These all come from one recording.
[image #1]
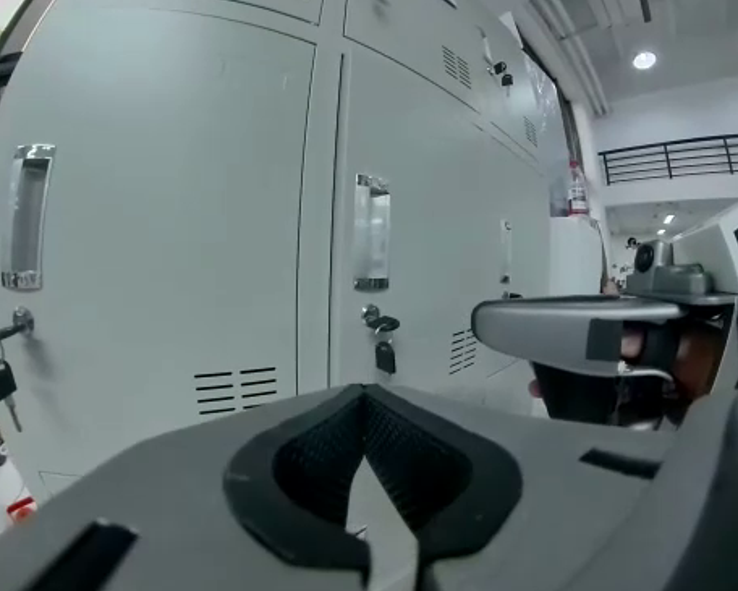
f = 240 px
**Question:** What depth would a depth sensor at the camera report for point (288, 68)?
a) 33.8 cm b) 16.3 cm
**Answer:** b) 16.3 cm

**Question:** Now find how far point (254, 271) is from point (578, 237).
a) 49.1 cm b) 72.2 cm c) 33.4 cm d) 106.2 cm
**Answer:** b) 72.2 cm

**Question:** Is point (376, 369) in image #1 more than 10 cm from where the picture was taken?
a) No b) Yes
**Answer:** b) Yes

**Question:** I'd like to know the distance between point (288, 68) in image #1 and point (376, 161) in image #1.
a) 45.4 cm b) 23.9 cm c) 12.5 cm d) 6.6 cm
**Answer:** c) 12.5 cm

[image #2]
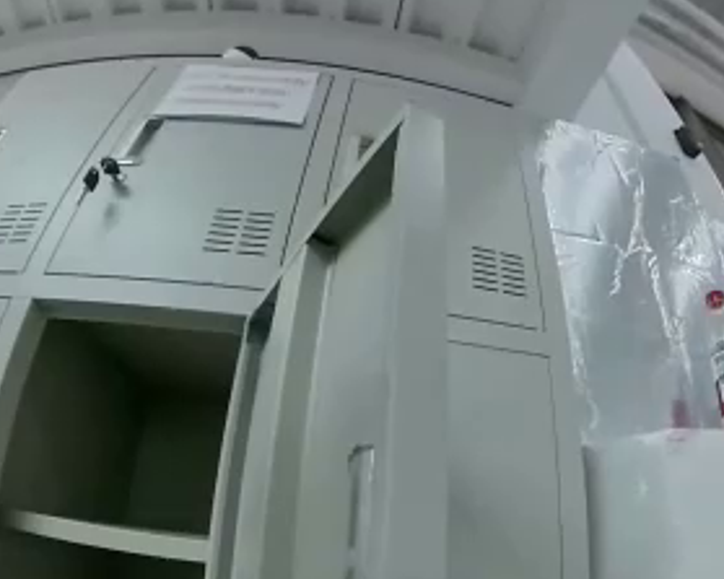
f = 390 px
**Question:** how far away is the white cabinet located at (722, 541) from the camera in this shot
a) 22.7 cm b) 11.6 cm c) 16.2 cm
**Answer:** a) 22.7 cm

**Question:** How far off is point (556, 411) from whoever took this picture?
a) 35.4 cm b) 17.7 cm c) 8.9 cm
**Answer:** a) 35.4 cm

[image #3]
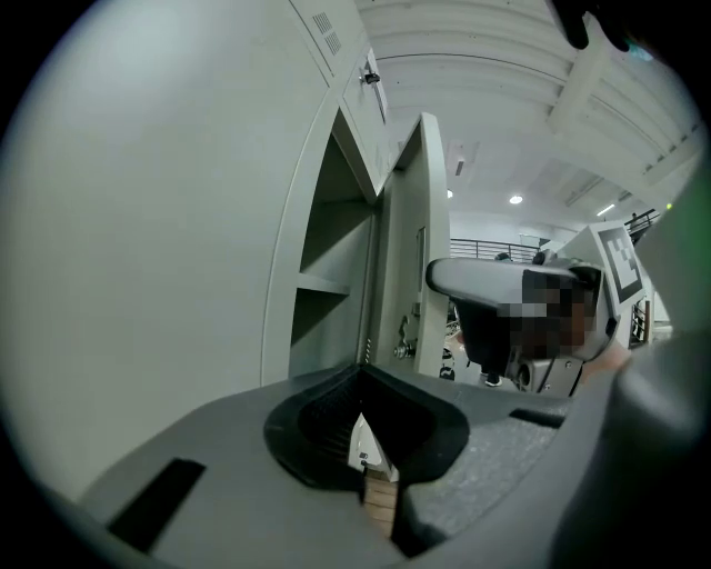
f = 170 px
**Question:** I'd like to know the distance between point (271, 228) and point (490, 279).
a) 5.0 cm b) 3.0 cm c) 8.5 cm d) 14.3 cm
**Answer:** d) 14.3 cm

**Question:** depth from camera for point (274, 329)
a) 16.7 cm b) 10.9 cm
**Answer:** b) 10.9 cm

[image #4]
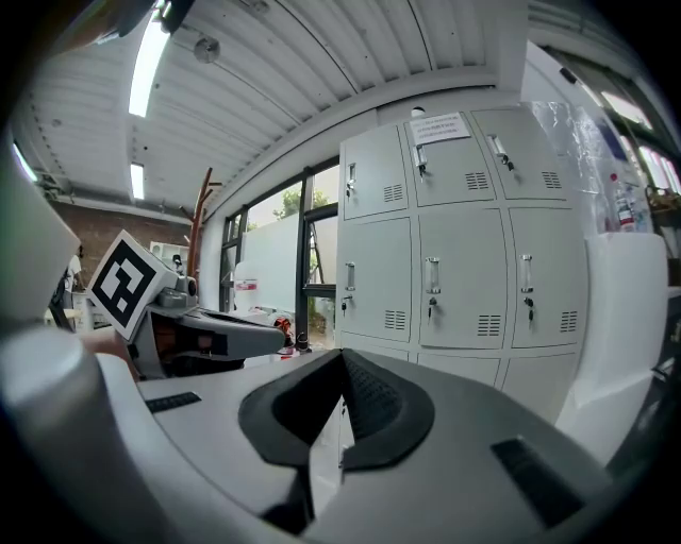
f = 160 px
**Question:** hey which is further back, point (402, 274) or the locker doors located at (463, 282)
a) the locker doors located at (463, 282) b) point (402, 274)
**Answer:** b) point (402, 274)

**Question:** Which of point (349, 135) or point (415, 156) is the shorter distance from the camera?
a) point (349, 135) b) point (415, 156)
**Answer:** b) point (415, 156)

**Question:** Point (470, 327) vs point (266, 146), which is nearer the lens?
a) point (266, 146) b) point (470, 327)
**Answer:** b) point (470, 327)

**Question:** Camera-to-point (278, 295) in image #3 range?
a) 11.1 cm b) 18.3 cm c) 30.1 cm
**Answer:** a) 11.1 cm

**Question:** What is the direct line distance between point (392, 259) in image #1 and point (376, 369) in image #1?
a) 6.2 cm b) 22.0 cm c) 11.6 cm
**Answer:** c) 11.6 cm

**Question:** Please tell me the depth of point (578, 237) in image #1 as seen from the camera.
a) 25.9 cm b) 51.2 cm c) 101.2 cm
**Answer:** b) 51.2 cm

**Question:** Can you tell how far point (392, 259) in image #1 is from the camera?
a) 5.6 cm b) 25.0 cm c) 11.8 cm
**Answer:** b) 25.0 cm

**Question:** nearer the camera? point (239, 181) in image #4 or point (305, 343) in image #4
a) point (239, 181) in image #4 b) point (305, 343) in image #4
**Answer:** b) point (305, 343) in image #4

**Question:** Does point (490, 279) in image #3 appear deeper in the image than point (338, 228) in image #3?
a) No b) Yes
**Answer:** a) No

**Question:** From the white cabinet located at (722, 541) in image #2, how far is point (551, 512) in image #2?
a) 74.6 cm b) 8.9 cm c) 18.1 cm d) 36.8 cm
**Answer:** c) 18.1 cm

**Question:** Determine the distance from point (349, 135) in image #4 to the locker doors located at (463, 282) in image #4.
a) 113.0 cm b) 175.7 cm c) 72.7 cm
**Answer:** b) 175.7 cm

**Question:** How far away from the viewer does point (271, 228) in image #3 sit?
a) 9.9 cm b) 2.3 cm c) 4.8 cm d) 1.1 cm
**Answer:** a) 9.9 cm

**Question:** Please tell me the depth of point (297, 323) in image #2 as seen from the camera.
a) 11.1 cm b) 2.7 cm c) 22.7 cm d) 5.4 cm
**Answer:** c) 22.7 cm

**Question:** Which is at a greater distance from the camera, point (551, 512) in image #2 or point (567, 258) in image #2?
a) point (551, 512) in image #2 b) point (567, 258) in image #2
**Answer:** b) point (567, 258) in image #2

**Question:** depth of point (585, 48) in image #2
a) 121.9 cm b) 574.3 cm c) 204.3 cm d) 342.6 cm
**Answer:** a) 121.9 cm

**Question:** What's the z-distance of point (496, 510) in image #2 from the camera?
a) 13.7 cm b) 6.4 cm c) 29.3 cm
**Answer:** c) 29.3 cm

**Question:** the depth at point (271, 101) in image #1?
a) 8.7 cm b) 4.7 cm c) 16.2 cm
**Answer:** c) 16.2 cm

